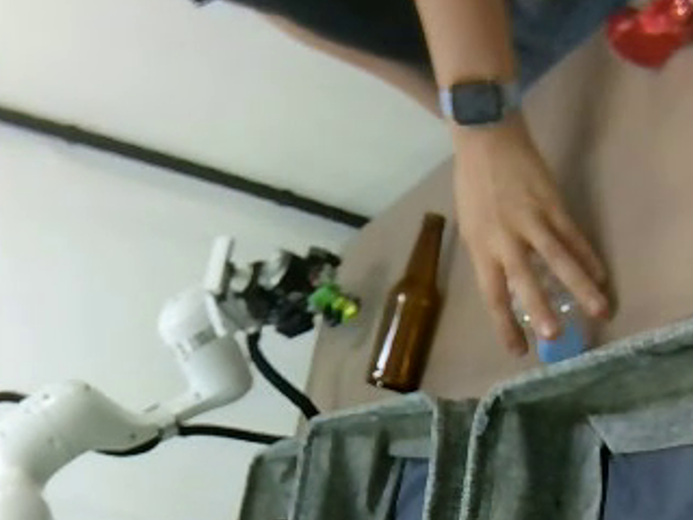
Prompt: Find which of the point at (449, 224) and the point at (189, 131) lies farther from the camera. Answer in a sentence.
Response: I think the point at (189, 131).

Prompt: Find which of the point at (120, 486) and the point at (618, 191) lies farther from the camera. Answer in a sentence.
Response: I think the point at (120, 486).

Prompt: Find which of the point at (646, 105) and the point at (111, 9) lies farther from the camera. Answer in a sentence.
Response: I think the point at (111, 9).

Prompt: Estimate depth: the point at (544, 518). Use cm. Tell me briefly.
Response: 46.6 cm.

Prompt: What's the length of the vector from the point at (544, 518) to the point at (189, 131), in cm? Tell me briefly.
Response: approx 146.3 cm

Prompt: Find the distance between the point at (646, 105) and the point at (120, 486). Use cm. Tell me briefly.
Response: Best guess: 123.9 cm.

